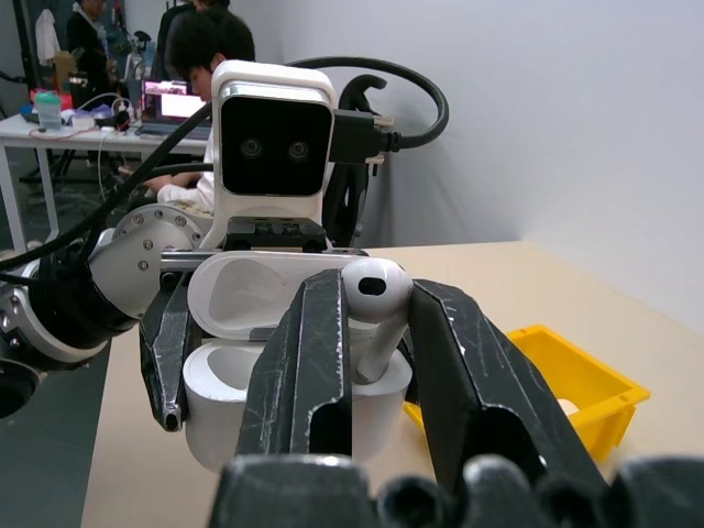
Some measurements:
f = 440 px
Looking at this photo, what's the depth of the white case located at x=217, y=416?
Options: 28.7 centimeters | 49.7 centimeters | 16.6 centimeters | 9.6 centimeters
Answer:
9.6 centimeters
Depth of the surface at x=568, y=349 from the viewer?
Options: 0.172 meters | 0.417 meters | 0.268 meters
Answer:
0.417 meters
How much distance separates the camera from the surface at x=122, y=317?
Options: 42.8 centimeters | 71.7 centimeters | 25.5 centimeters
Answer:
25.5 centimeters
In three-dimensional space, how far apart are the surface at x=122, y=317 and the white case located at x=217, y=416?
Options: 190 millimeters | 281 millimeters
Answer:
190 millimeters
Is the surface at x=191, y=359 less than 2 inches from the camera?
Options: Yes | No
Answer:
No
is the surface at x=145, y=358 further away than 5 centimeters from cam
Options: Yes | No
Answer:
Yes
